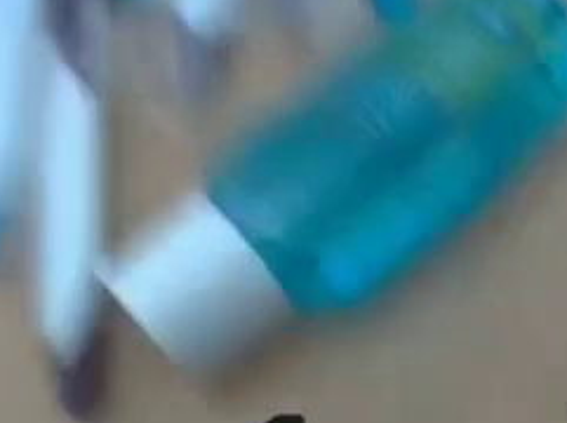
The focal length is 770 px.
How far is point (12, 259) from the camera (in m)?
0.134
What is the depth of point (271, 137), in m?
0.123
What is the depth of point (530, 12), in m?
0.133
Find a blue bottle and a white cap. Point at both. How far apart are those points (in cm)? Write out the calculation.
Blue bottle: at (370, 168), depth ~ 12.3 cm
White cap: at (194, 285), depth ~ 11.6 cm
Difference in the image plane ~ 3.3 cm
Depth difference = 12.3 - 11.6 = 0.7 cm
Straight-line distance = sqrt(difference in the image plane**2 + depth difference**2) = sqrt(3.3**2 + 0.7**2) = 3.4 cm
